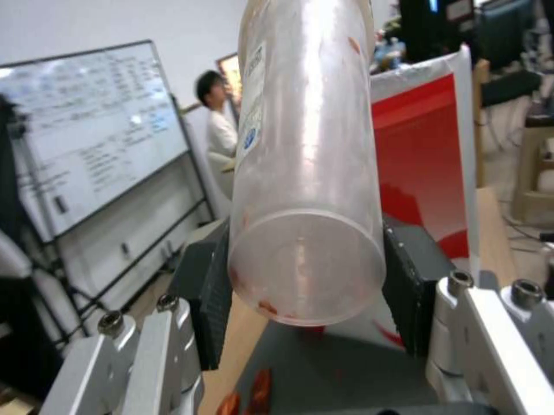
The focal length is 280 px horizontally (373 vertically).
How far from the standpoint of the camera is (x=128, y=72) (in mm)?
2522

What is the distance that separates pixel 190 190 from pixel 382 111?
3.329 meters

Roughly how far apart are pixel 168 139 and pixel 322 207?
10.063ft

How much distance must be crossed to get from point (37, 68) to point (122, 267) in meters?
1.324

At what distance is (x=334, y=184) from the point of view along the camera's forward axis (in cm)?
8.8

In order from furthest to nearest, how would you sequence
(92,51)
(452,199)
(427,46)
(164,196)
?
(164,196) → (92,51) → (427,46) → (452,199)

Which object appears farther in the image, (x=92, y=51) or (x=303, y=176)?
(x=92, y=51)

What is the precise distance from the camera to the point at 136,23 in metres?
2.700

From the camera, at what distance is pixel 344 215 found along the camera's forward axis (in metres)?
0.085

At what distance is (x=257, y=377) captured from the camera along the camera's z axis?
0.476m

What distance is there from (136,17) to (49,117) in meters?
1.203

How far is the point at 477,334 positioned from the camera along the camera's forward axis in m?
0.063

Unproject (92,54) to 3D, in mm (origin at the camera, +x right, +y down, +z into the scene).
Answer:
(-1488, -946, 2253)

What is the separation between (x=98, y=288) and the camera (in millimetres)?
2369

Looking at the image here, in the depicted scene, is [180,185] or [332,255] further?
[180,185]

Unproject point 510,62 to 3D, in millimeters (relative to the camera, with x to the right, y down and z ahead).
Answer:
(1796, -851, 2138)

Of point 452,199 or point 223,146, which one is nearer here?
point 452,199

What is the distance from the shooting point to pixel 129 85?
252.3 cm

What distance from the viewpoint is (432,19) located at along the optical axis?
1.326 m

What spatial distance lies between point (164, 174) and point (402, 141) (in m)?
3.084

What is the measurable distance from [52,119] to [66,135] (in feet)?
0.370

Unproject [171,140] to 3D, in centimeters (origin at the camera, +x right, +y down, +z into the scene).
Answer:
(-109.5, -54.4, 292.0)

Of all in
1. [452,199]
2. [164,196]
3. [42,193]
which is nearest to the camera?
[452,199]
